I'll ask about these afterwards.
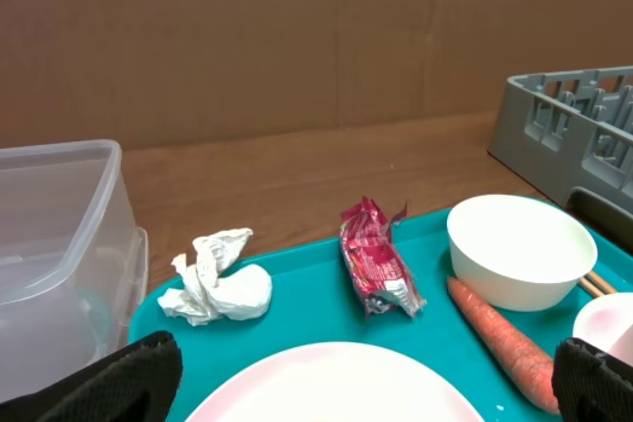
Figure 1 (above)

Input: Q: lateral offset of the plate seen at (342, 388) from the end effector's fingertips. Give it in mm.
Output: 16 mm left
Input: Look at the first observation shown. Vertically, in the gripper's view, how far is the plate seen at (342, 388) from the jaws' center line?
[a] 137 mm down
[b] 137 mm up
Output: a
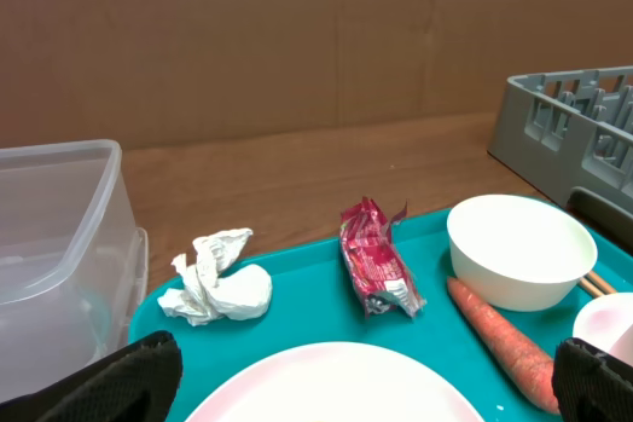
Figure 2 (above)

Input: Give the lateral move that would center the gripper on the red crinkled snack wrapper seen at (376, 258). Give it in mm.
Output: 7 mm right
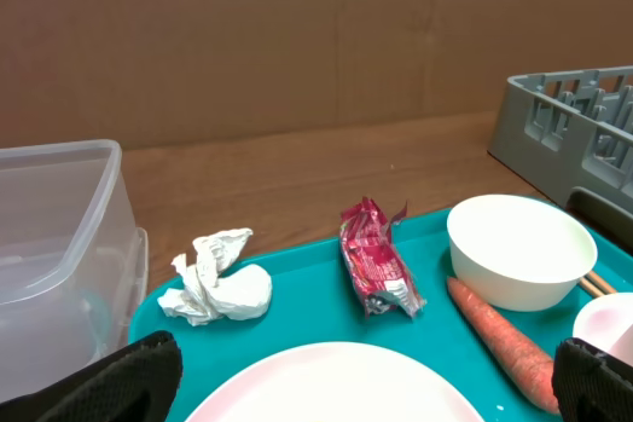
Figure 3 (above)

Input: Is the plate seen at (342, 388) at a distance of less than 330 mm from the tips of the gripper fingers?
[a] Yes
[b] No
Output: a
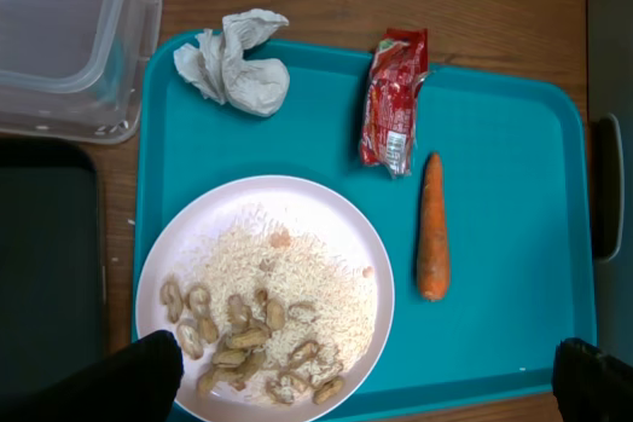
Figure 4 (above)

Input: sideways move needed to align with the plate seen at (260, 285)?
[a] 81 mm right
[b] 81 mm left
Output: b
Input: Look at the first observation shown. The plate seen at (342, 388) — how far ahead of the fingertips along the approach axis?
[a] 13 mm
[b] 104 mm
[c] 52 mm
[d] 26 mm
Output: b
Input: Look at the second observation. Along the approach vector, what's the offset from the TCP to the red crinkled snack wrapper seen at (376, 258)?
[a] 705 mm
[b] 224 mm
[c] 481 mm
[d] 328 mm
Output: b
